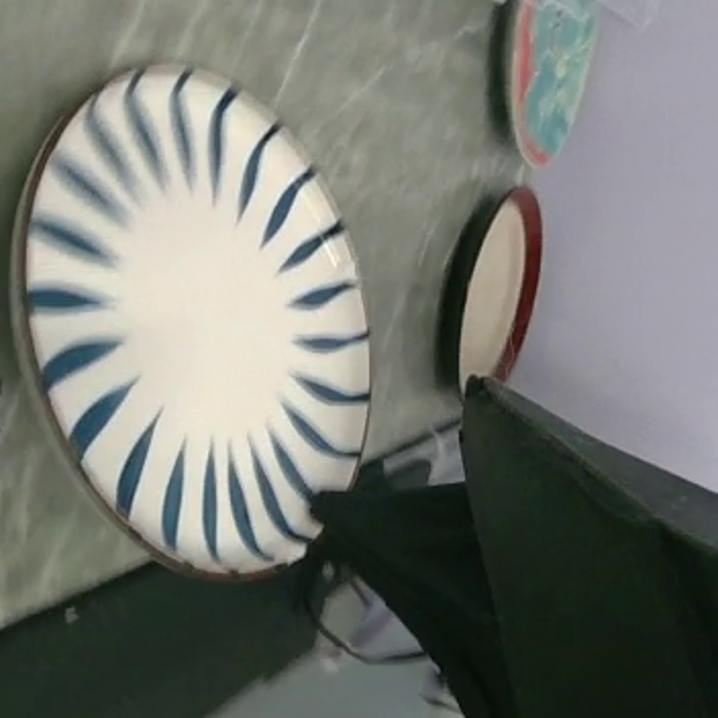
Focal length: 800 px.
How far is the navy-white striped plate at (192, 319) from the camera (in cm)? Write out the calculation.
Actual size ≈ 20.1 cm
Edge pixels: (103, 88), (289, 562)
Size in pixels = √((289 − 103)² + (562 − 88)²) = 509 px
Distance from the camera = focal length × actual size / size in pixels = 800 × 20.1 / 509 = 31.6 cm
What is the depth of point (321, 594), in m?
0.540
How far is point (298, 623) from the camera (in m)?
0.533
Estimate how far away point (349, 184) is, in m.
0.475
